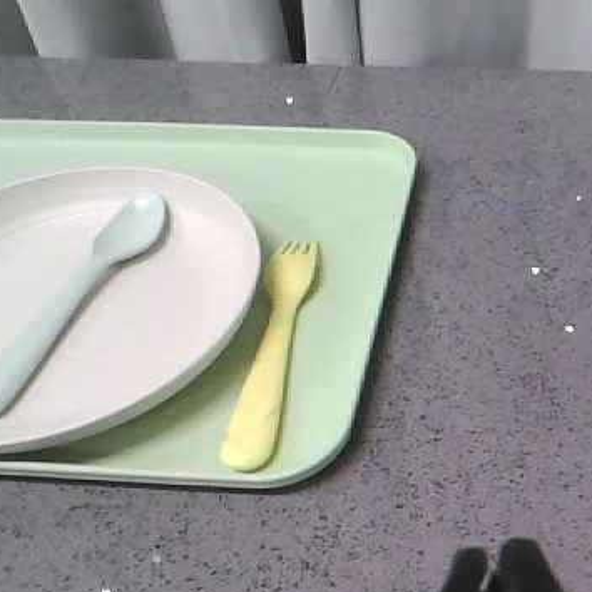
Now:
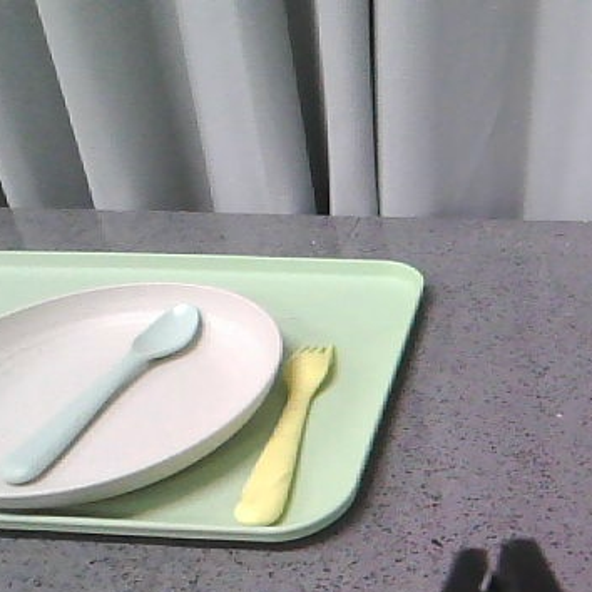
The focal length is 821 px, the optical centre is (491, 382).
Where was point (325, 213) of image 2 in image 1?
[301, 60]
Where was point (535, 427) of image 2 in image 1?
[543, 343]
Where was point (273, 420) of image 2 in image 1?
[256, 338]
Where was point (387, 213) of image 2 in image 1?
[371, 60]
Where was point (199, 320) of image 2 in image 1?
[166, 211]
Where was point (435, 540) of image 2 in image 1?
[438, 483]
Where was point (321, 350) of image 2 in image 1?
[305, 248]
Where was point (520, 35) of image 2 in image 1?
out of view
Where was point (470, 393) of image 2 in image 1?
[472, 301]
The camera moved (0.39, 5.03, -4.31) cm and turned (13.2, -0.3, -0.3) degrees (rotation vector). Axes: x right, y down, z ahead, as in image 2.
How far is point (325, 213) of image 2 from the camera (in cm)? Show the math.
Same point in image 1: (301, 60)
Lens distortion: small
Without the rotation = (301, 60) rotated by (-13.2, 0.3, 0.3) degrees = (318, 263)
Shift in y = 263 - 213 = 50 px
Pixels from centre = 263 - 382 = -119 px
Depth = (focal length · move down - pixels from centre · move ahead) / shift = (821 · 5.03 - (-119) · (-4.31)) / 50 = (4129.63 - 512.89) / 50 = 3616.74 / 50 = 72.3 cm
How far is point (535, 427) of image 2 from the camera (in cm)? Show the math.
Same point in image 1: (543, 343)
Lens distortion: small
Without the rotation = (543, 343) rotated by (-13.2, 0.3, 0.3) degrees = (548, 534)
Shift in y = 534 - 427 = 107 px
Pixels from centre = 534 - 382 = 152 px
Depth = (focal length · move down - pixels from centre · move ahead) / shift = (821 · 5.03 - 152 · (-4.31)) / 107 = (4129.63 - (-655.12)) / 107 = 4784.75 / 107 = 44.7 cm
